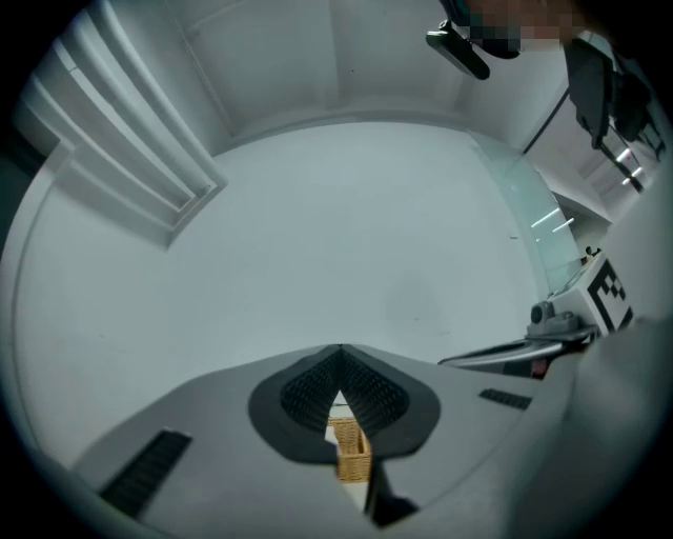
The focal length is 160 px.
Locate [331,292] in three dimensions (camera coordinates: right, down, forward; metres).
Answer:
(-0.022, 0.098, 0.642)

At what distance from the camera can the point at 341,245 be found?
2.308 feet

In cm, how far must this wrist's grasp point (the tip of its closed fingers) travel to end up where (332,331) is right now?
52.0

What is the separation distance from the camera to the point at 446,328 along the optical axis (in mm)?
534

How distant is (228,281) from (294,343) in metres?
0.465

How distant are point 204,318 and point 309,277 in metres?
0.614

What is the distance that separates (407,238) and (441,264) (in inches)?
7.43

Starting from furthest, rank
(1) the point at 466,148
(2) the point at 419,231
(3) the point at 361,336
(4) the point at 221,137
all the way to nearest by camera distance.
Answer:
(4) the point at 221,137, (1) the point at 466,148, (2) the point at 419,231, (3) the point at 361,336

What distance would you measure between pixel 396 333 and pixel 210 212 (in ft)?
4.358

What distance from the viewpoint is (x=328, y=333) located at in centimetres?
59.2

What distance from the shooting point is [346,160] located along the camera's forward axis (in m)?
0.888

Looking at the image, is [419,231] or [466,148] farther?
[466,148]

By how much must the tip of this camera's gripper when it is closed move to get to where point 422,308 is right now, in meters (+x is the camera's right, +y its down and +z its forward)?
(0.328, 0.109, 0.464)

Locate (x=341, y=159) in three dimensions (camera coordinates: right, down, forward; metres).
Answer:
(0.026, -0.694, 0.897)

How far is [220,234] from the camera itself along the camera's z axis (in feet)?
2.700

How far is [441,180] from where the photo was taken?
30.09 inches

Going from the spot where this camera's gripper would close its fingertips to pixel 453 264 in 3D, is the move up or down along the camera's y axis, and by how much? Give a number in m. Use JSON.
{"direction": "up", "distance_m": 0.068}

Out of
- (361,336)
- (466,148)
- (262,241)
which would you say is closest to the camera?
(361,336)

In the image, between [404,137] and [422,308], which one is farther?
[404,137]

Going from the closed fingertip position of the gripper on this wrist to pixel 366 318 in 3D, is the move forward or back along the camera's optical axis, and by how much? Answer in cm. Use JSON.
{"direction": "forward", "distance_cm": 48.2}

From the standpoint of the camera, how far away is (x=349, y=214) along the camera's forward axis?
0.752m

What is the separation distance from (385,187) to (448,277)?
21.69 inches

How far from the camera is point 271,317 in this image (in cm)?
63.5

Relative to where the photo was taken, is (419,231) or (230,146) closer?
(419,231)

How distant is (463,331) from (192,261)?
1.473m

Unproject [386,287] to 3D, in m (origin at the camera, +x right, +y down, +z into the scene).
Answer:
(0.198, 0.080, 0.620)

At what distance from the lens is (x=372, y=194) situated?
0.777 metres
